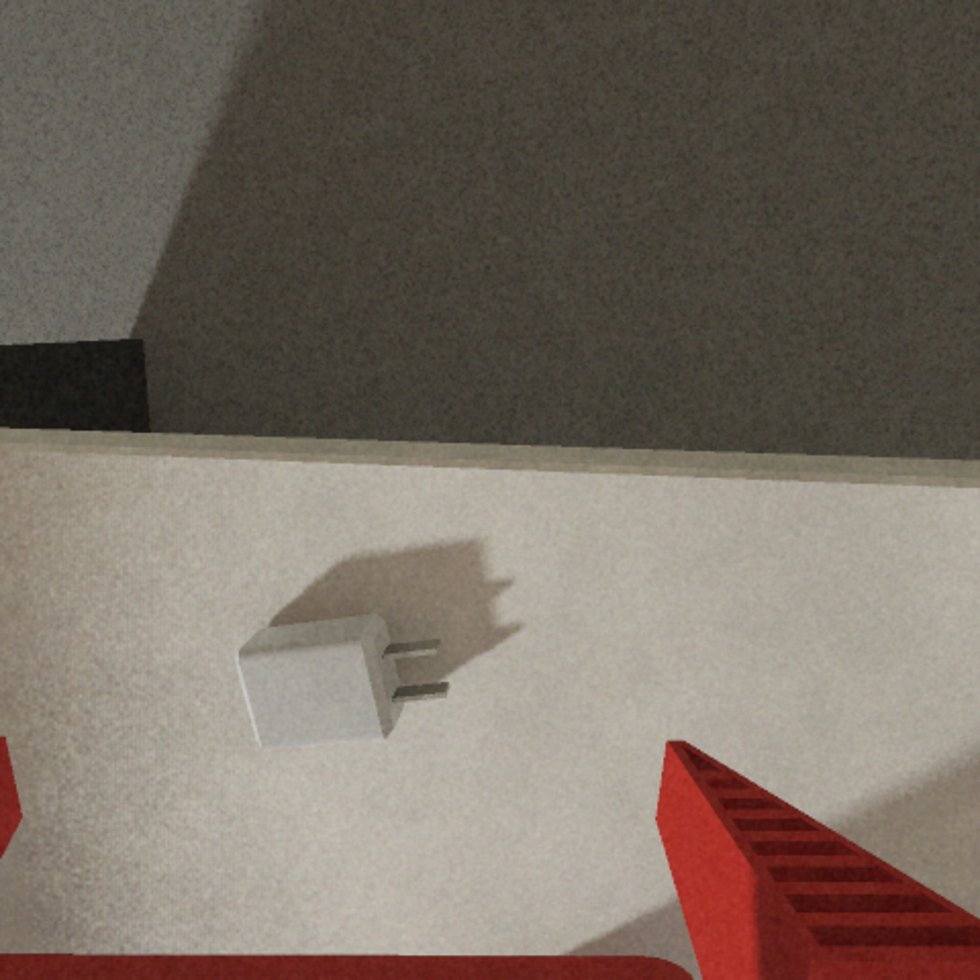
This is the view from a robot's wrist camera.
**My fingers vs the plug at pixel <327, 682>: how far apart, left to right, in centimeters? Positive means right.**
-1.2

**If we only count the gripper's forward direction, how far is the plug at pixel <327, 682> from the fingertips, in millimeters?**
76

